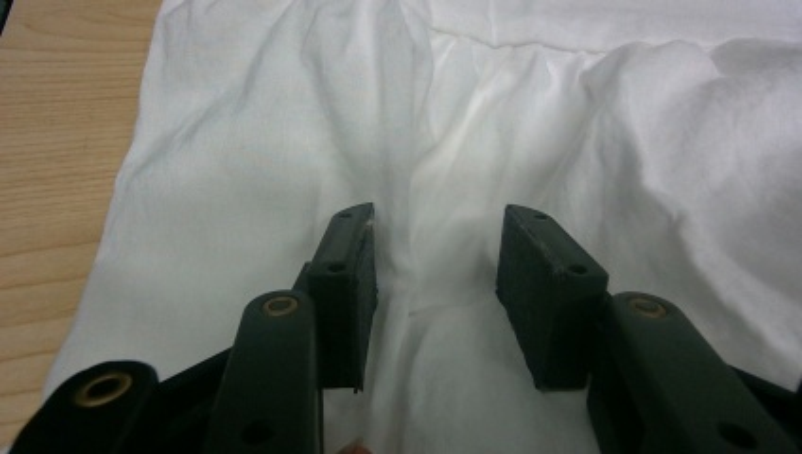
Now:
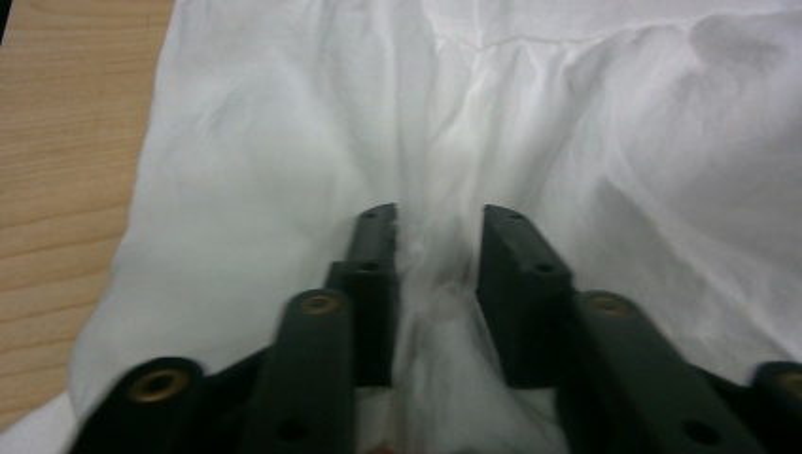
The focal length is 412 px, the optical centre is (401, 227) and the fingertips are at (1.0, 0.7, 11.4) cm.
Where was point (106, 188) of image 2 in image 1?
[90, 221]
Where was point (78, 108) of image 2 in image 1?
[66, 134]
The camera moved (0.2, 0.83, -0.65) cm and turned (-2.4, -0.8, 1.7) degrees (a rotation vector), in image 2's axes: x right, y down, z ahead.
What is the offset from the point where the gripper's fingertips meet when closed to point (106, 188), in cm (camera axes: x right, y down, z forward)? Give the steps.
In image 1: (90, 221)
Lens distortion: small
Without the rotation = (90, 221) rotated by (2.4, 0.8, -1.7) degrees = (98, 213)
Parallax in y = 213 - 188 = 25 px
Pixels from centre = 213 - 227 = -14 px
Depth = (focal length × move down - pixels from centre × move ahead) / parallax = (412 × 0.83 - (-14) × (-0.65)) / 25 = (341.96 - 9.1) / 25 = 332.86 / 25 = 13.3 cm
Right of the camera = (x - centre x) × depth / focal length = (106 - 401) × 13.3 / 412 = -9.5 cm
Down from the camera = (y - centre y) × depth / focal length = (188 - 227) × 13.3 / 412 = -1.3 cm
Offset = (right, down, depth) - fingertips = (-9.5, -1.3, 13.3) - (1.0, 0.7, 11.4) = (-10.5, -2.0, 1.9) cm
If I closed now, would that point be between the fingertips? no
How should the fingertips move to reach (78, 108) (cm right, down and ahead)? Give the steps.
In image 1: (66, 134)
Lens distortion: small
Without the rotation = (66, 134) rotated by (2.4, 0.8, -1.7) degrees = (69, 127)
Parallax in y = 127 - 108 = 19 px
Pixels from centre = 127 - 227 = -100 px
Depth = (focal length × move down - pixels from centre × move ahead) / parallax = (412 × 0.83 - (-100) × (-0.65)) / 19 = (341.96 - 65) / 19 = 276.96 / 19 = 14.6 cm
Right of the camera ≈ -11.6 cm
Down from the camera ≈ -4.3 cm
Offset = (right, down, depth) - fingertips = (-11.6, -4.3, 14.6) - (1.0, 0.7, 11.4) = (-12.6, -5.0, 3.2) cm
If I closed now, would that point be between the fingertips? no
